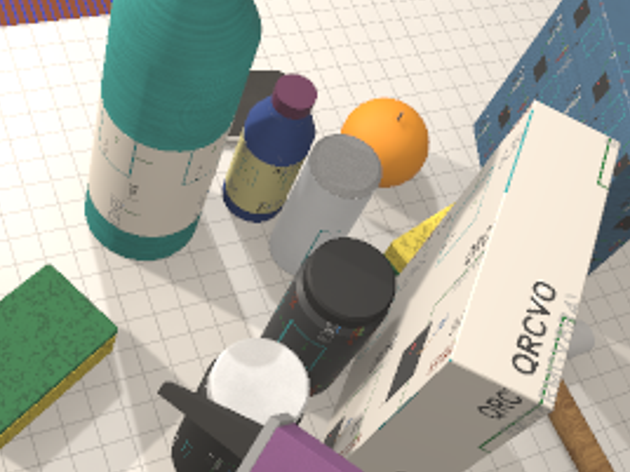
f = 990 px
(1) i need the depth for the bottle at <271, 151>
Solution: Roughly 712 mm
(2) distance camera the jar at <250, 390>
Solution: Roughly 573 mm
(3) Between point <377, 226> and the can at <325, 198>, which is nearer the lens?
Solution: The can at <325, 198>
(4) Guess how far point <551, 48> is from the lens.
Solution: Roughly 774 mm
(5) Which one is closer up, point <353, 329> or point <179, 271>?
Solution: Point <353, 329>
